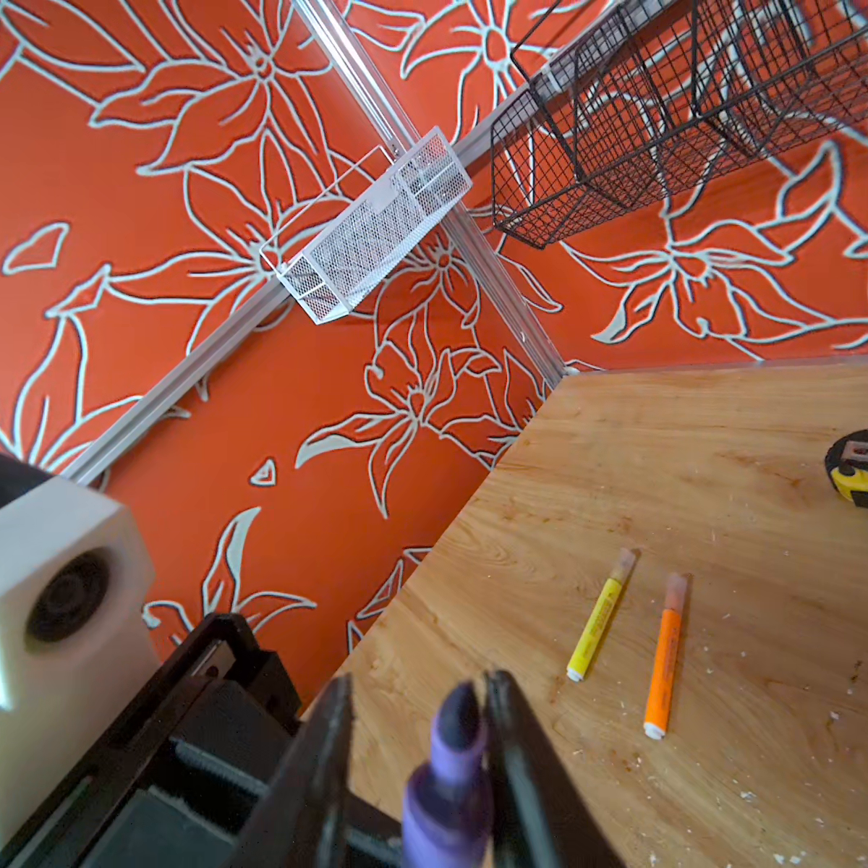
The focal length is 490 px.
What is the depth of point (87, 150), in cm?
58.9
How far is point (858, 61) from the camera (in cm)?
37.0
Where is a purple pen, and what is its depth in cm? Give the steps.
Pixel: (462, 793)
Edge pixels: (413, 774), (487, 774)
Apparent span = 487 - 413 = 74 px
Actual span ~ 1.1 cm
Depth = focal length * actual span / apparent span = 490 * 1.1 / 74 = 7.3 cm
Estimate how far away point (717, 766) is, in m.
0.340
